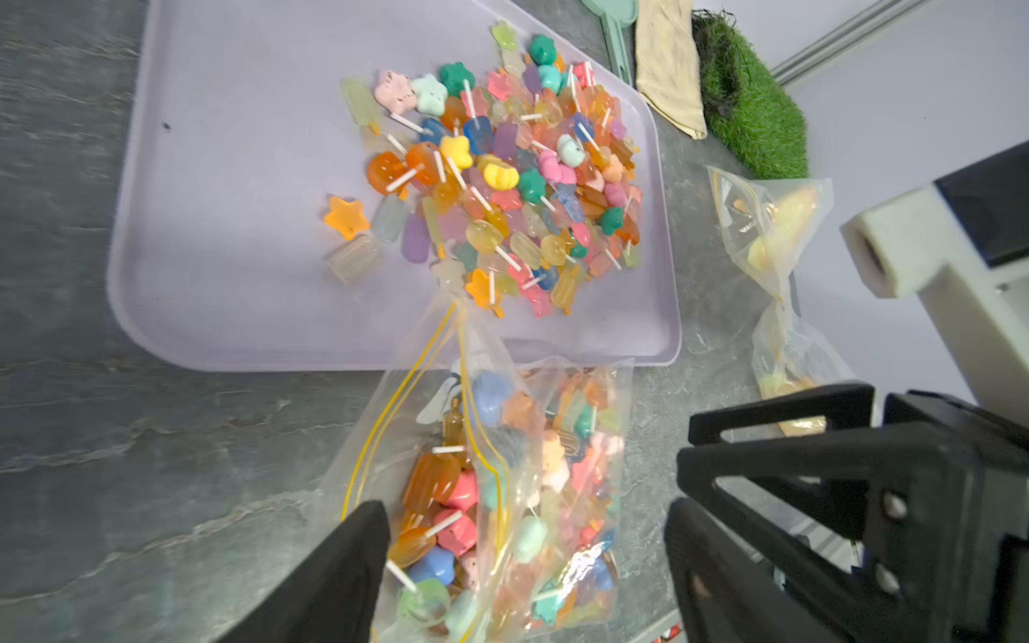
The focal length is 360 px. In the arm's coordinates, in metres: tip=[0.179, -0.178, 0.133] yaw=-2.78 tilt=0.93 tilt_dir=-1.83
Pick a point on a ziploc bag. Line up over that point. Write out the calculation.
Ziploc bag: at (466, 487)
Going straight down, the gripper lands at: (376, 468)
Gap right in the image ≈ 0.041 m
Gap up in the image ≈ -0.010 m
Image right, in the arm's axes = (cos(yaw), sin(yaw)) = (cos(-2.78), sin(-2.78)) = (-0.935, -0.354)
Image up, in the arm's axes = (-sin(yaw), cos(yaw)) = (0.354, -0.935)
Move = gap right × image right + gap up × image up = 0.041 × (-0.935, -0.354) + (-0.010) × (0.354, -0.935) = (-0.042, -0.005) m
Goal = tip + move = (0.179, -0.178) + (-0.042, -0.005) = (0.137, -0.183) m
Length of the move = √((-0.042)² + (-0.005)²) = 0.042 m
Lined up before the move (within 0.02 m)? 0.042 ≥ 0.02, so no
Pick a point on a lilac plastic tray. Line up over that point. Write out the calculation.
Lilac plastic tray: at (226, 296)
Going straight down, the gripper lands at: (376, 468)
Gap right in the image ≈ -0.073 m
Gap up in the image ≈ 0.073 m
Image right, in the arm's axes = (cos(yaw), sin(yaw)) = (cos(-2.78), sin(-2.78)) = (-0.935, -0.354)
Image up, in the arm's axes = (-sin(yaw), cos(yaw)) = (0.354, -0.935)
Move = gap right × image right + gap up × image up = -0.073 × (-0.935, -0.354) + 0.073 × (0.354, -0.935) = (0.094, -0.042) m
Goal = tip + move = (0.179, -0.178) + (0.094, -0.042) = (0.273, -0.220) m
Length of the move = √(0.094² + (-0.042)²) = 0.103 m
Lined up before the move (within 0.02 m)? 0.103 ≥ 0.02, so no
